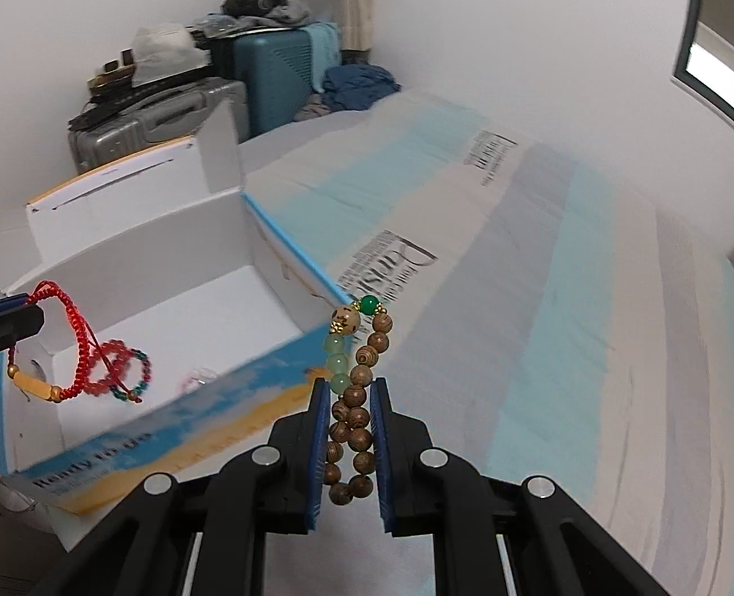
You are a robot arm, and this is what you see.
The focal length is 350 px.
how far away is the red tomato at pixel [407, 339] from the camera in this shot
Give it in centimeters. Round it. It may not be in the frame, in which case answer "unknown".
unknown
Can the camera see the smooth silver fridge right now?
No
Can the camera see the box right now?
Yes
